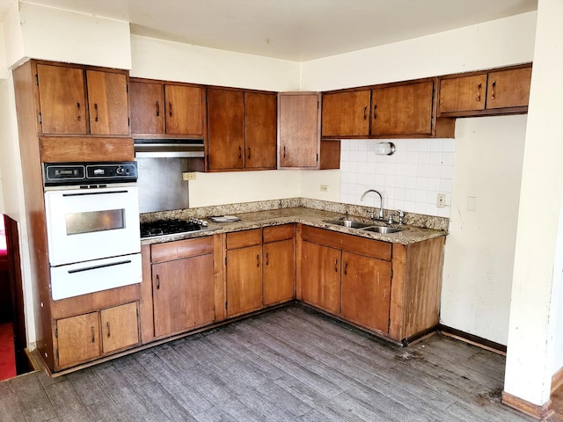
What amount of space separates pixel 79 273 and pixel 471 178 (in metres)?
3.05

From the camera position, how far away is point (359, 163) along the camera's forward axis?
429cm

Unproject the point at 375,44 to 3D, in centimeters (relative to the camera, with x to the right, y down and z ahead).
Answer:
(83, -148, 374)

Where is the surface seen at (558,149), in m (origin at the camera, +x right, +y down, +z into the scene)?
(1.53, -0.34, 2.33)

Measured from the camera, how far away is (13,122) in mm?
3160

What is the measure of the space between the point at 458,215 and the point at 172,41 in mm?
2861

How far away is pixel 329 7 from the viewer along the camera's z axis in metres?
2.75

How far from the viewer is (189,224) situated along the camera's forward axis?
147 inches

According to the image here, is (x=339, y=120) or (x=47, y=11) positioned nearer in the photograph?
(x=47, y=11)

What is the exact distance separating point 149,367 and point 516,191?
9.96ft

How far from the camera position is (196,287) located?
3600mm

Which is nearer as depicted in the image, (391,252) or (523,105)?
(523,105)

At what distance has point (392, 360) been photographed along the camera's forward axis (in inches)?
127

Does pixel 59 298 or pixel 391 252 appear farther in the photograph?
pixel 391 252

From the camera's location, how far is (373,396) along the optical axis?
2.76 m

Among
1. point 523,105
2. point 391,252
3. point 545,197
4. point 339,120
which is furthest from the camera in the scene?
point 339,120

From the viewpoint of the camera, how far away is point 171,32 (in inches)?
134

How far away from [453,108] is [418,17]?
73 cm

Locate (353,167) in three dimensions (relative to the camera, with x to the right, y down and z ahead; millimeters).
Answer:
(740, -449, 4352)

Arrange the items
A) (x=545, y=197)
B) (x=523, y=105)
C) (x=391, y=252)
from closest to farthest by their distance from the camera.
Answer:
1. (x=545, y=197)
2. (x=523, y=105)
3. (x=391, y=252)

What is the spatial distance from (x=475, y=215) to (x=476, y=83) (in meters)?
1.04

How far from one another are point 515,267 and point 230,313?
2354 millimetres

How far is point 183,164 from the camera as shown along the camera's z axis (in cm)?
400
